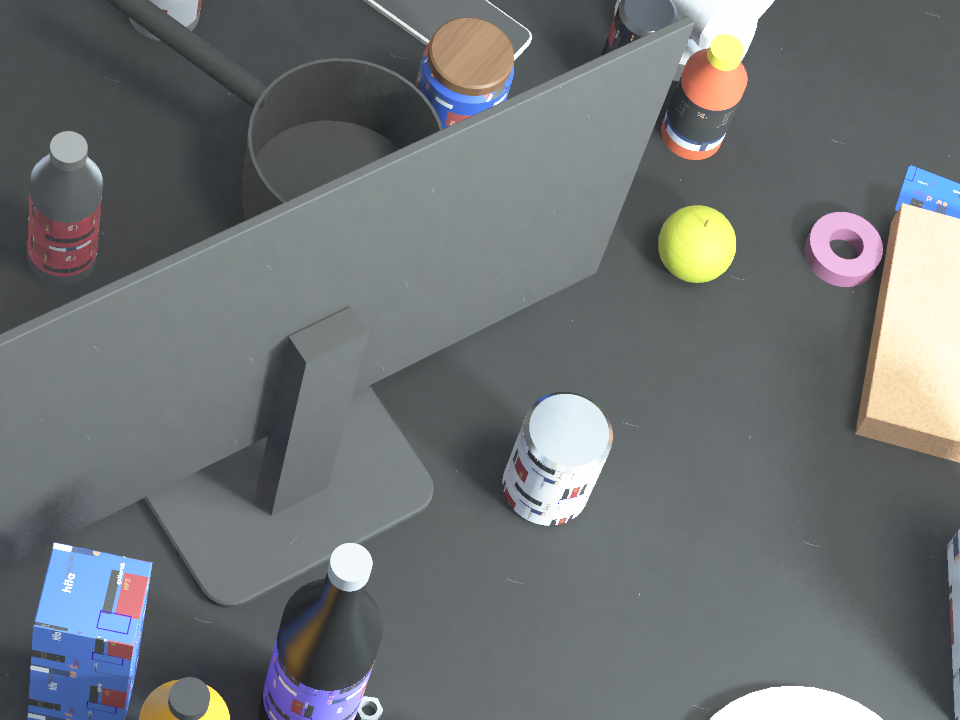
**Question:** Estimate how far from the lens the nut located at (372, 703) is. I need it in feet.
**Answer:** 7.4 feet

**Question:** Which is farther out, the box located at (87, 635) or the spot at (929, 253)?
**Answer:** the spot at (929, 253)

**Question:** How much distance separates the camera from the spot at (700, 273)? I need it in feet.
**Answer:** 8.1 feet

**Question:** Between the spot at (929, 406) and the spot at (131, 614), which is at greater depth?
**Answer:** the spot at (929, 406)

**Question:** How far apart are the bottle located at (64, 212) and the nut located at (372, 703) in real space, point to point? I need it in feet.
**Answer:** 1.5 feet

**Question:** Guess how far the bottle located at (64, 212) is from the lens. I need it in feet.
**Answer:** 7.6 feet

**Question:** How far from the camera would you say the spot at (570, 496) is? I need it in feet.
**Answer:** 7.6 feet

